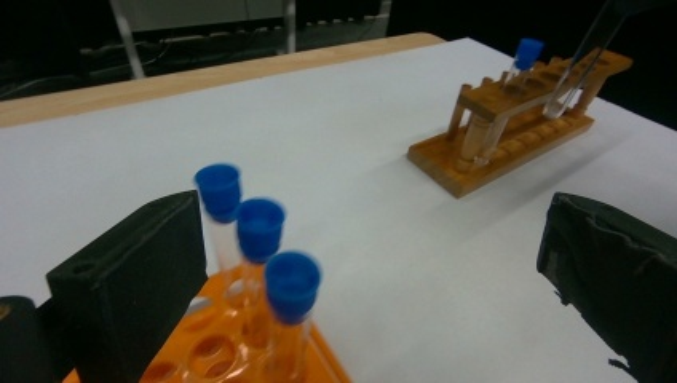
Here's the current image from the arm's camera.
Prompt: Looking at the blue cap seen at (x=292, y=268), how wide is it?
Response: 1.4 centimeters

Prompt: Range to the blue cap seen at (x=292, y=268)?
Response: 10.0 centimeters

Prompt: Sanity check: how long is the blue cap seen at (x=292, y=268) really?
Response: 2.1 centimeters

